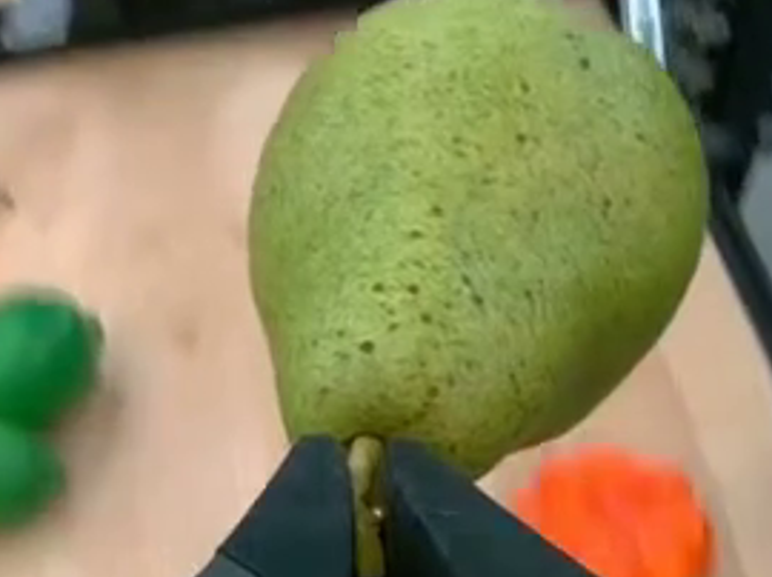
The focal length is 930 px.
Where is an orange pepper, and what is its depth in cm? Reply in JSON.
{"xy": [613, 504], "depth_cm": 34.5}
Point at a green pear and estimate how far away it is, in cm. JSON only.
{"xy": [478, 215], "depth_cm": 12.7}
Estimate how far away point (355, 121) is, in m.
0.140
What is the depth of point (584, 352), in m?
0.130
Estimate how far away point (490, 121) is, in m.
0.133
